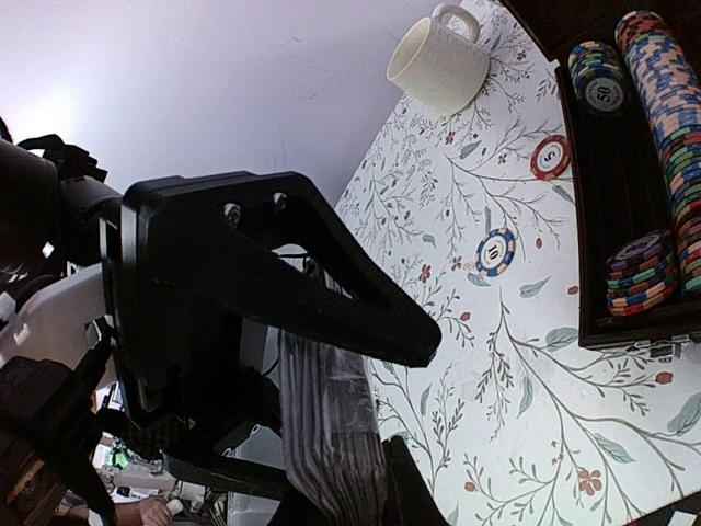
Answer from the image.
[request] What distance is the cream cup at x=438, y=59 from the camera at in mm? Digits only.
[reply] 349
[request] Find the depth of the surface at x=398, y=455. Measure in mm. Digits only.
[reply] 80
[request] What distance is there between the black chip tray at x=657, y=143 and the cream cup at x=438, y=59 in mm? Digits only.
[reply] 269
